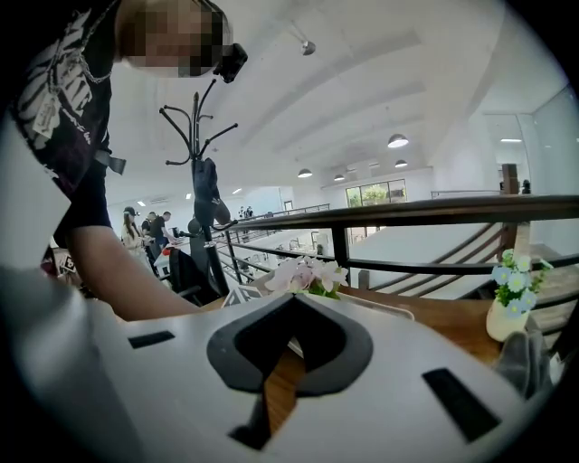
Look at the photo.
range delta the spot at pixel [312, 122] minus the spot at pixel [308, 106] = 66 cm
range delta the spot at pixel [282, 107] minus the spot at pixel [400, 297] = 235 cm
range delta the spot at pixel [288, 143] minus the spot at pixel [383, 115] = 155 cm
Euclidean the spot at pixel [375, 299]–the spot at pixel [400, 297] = 9 cm
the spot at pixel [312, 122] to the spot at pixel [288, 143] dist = 120 cm
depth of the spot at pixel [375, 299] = 39 cm
